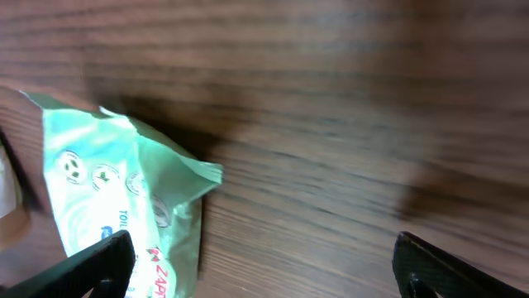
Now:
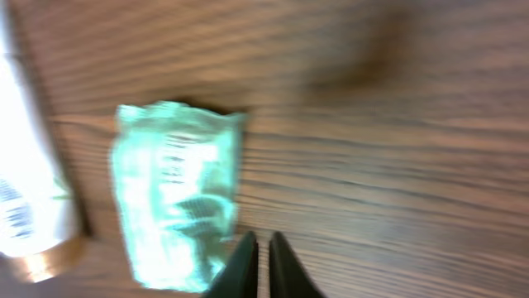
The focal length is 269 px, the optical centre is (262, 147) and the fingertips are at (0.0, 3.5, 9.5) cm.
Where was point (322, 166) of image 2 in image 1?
[296, 187]
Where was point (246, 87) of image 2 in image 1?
[211, 81]
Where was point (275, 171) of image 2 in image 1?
[243, 184]
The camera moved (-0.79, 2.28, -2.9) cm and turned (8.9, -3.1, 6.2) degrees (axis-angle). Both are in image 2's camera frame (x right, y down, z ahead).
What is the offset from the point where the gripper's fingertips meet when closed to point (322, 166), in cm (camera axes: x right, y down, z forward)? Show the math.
In image 1: (296, 187)
Lens distortion: small
Corrected for the turn = (296, 187) rotated by (-8.9, 3.1, -6.2) degrees = (319, 227)
Shift in y = 227 - 166 = 61 px
Pixels from centre = 227 - 147 = 80 px
Depth = (focal length × move down - pixels from centre × move ahead) / shift = (269 × 2.28 - 80 × (-2.9)) / 61 = (613.32 - (-232)) / 61 = 845.32 / 61 = 13.9 cm
Right of the camera = (x - centre x) × depth / focal length = (322 - 262) × 13.9 / 269 = 3.1 cm
Down from the camera = (y - centre y) × depth / focal length = (166 - 147) × 13.9 / 269 = 1.0 cm
Offset = (right, down, depth) - fingertips = (3.1, 1.0, 13.9) - (0.0, 3.5, 9.5) = (3.1, -2.5, 4.4) cm
If I closed now, would that point be between the fingertips? no
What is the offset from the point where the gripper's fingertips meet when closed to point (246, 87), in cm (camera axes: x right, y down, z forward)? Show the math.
In image 1: (211, 81)
Lens distortion: small
Corrected for the turn = (211, 81) rotated by (-8.9, 3.1, -6.2) degrees = (223, 129)
Shift in y = 129 - 87 = 42 px
Pixels from centre = 129 - 147 = -18 px
Depth = (focal length × move down - pixels from centre × move ahead) / shift = (269 × 2.28 - (-18) × (-2.9)) / 42 = (613.32 - 52.2) / 42 = 561.12 / 42 = 13.4 cm
Right of the camera = (x - centre x) × depth / focal length = (246 - 262) × 13.4 / 269 = -0.8 cm
Down from the camera = (y - centre y) × depth / focal length = (87 - 147) × 13.4 / 269 = -3.0 cm
Offset = (right, down, depth) - fingertips = (-0.8, -3.0, 13.4) - (0.0, 3.5, 9.5) = (-0.8, -6.5, 3.9) cm
If I closed now, would that point be between the fingertips? no
